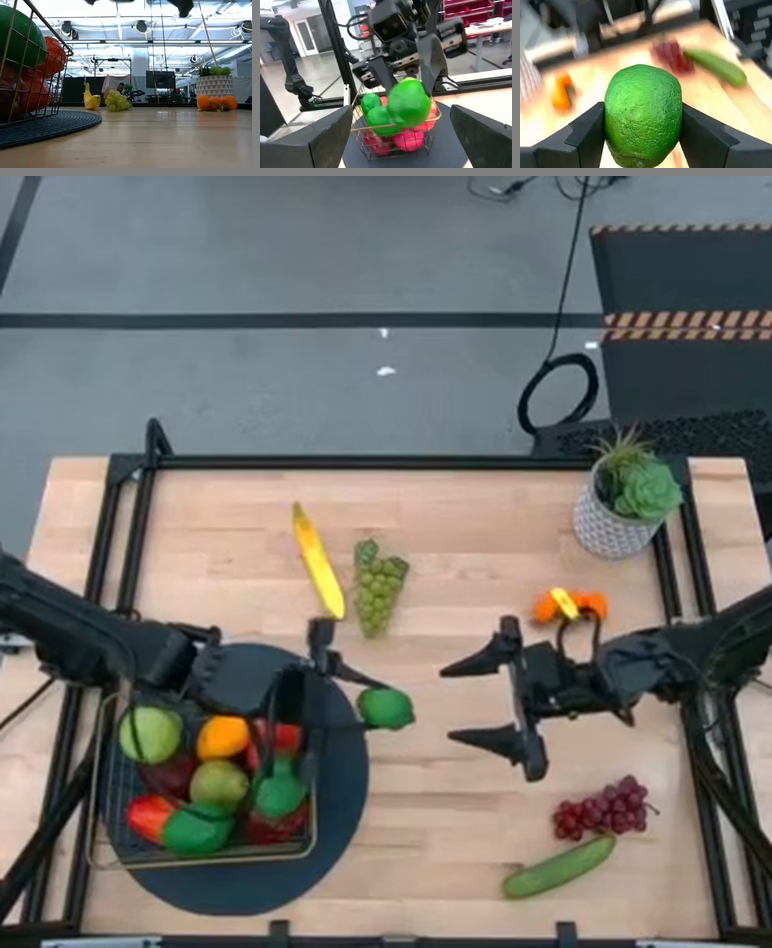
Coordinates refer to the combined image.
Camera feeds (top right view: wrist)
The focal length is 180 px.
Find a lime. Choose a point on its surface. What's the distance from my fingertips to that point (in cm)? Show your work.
Where the fingertips would meet: pixel (638, 111), depth ≈ 11.0 cm
Lime: pixel (643, 114), depth ≈ 8.2 cm
Forward = object depth − fingertip depth = 8.2 − 11.0 = -2.8 cm
Right of the fingertips ≈ 0.0 cm
Down from the fingertips ≈ -0.3 cm
Total distance = √(forward² + right² + down²) = √((-2.8)² + 0.0² + (-0.3)²) = 2.8 cm
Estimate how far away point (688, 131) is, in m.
0.084
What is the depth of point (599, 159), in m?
0.089
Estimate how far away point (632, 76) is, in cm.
9.4
